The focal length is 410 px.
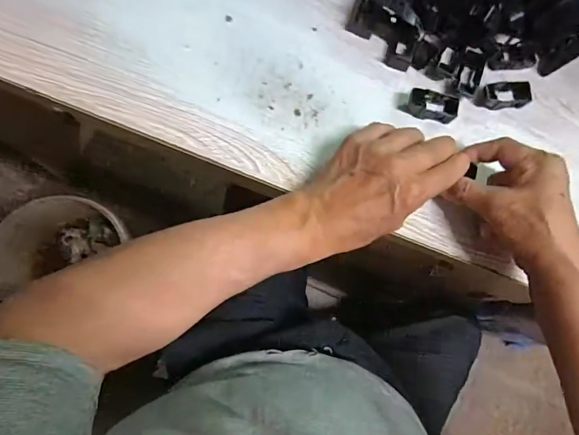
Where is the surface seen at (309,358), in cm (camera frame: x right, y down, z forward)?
(2.0, 14.3, 40.3)

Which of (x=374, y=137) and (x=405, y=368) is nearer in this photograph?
(x=374, y=137)

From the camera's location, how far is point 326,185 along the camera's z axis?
350mm

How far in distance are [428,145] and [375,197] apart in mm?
83

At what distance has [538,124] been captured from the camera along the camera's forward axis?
16.60 inches

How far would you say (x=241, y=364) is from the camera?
0.406 metres

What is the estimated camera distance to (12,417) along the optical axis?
21.4 cm

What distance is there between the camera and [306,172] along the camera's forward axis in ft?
1.283

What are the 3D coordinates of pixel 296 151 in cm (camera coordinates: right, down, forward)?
(0.7, -6.1, 39.6)

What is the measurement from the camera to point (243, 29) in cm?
41.6

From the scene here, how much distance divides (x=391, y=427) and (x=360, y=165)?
22.1 centimetres

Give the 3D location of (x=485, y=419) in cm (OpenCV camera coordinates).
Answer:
(55.6, 57.2, 108.9)

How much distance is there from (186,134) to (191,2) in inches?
5.20

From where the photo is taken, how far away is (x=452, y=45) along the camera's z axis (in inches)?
16.51

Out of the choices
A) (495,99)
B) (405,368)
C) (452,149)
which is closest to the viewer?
(452,149)

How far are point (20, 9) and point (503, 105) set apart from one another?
0.466 meters

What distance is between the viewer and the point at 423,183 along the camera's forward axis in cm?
33.1

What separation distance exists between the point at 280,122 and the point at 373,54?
121mm

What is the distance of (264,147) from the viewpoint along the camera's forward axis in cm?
39.6

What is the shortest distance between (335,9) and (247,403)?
1.252ft

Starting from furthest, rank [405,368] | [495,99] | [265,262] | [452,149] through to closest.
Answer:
[405,368] → [495,99] → [452,149] → [265,262]

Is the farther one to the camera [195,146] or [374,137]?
[195,146]

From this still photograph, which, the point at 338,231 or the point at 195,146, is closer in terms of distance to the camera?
the point at 338,231
